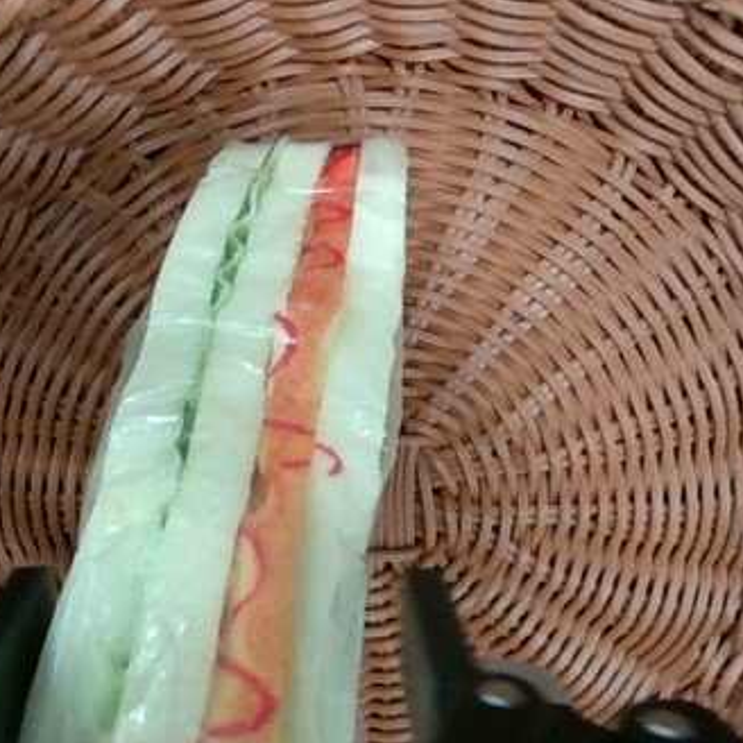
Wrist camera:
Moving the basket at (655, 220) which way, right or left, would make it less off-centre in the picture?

Left.

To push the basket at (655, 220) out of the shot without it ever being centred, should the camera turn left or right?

Left.

